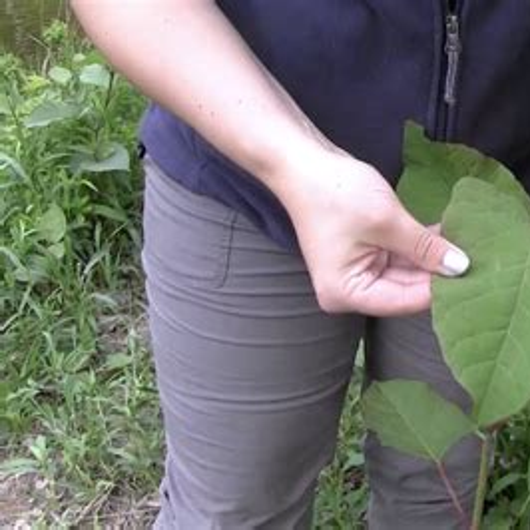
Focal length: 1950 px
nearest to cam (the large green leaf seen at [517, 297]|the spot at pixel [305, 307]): The large green leaf seen at [517, 297].
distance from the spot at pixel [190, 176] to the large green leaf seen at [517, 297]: 36 centimeters.
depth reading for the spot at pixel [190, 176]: 155 centimeters.
